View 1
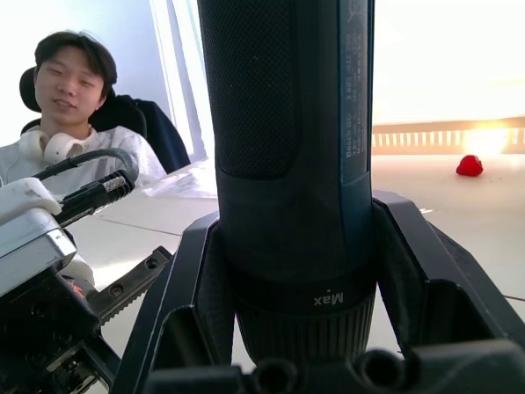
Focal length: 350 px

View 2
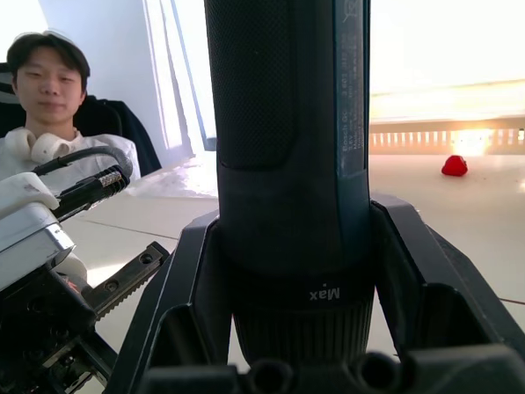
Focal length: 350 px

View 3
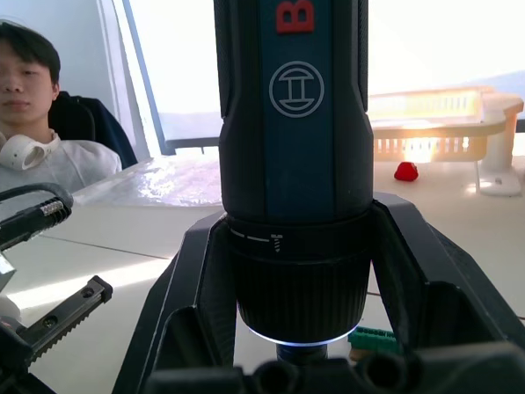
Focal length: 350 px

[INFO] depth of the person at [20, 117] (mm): 787
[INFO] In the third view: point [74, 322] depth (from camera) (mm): 150
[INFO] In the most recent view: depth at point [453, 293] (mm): 60
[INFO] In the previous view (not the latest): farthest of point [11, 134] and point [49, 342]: point [11, 134]
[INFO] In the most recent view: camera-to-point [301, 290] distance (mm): 80
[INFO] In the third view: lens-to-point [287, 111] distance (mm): 71
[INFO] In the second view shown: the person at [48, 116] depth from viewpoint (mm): 843
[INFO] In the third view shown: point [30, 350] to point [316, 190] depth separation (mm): 52
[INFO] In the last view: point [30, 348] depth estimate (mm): 127
